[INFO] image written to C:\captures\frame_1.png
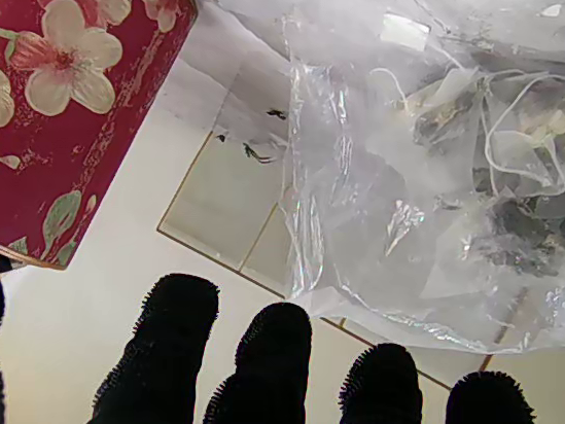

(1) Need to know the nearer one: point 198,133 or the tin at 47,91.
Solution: The tin at 47,91
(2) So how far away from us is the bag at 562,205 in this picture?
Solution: 23.1 centimeters
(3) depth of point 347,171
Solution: 22.8 centimeters
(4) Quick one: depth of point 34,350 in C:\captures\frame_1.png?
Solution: 60.2 centimeters
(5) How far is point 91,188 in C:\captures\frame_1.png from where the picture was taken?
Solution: 30.7 centimeters
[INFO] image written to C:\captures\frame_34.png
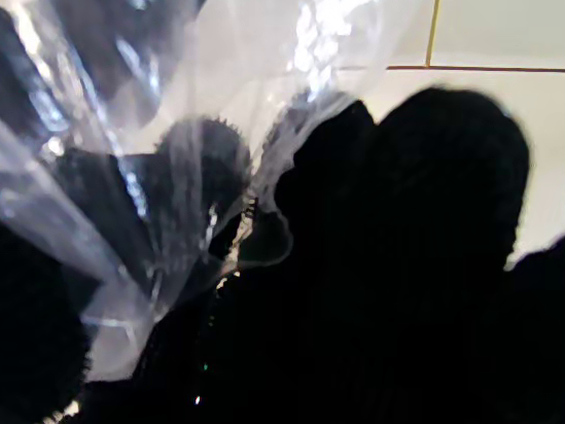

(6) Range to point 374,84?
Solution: 41.2 centimeters
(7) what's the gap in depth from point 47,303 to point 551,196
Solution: 29.7 centimeters
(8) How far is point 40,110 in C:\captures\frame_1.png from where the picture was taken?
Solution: 28.0 centimeters
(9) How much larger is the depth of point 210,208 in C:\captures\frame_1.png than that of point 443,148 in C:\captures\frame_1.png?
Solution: 35.3 centimeters
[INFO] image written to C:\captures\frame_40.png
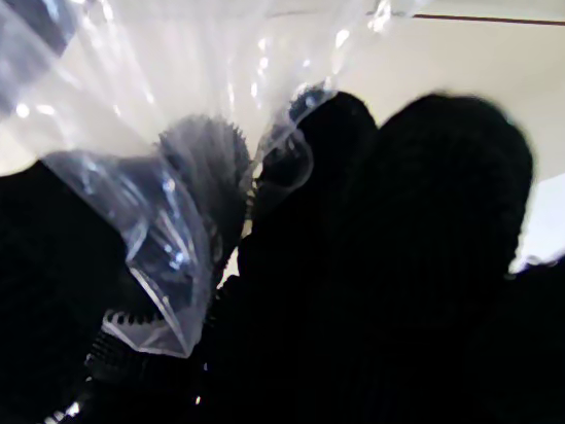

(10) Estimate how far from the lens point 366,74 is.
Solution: 40.1 centimeters
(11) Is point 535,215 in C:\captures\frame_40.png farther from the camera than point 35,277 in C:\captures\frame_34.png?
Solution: Yes
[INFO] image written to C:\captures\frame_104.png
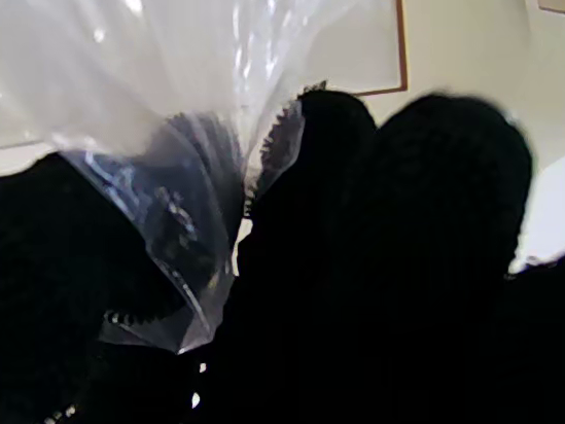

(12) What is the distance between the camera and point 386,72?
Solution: 35.4 centimeters
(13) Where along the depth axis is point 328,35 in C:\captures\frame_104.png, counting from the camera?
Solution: 36.4 centimeters
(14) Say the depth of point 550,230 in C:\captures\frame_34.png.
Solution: 35.7 centimeters
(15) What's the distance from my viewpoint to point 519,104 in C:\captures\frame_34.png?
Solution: 38.9 centimeters
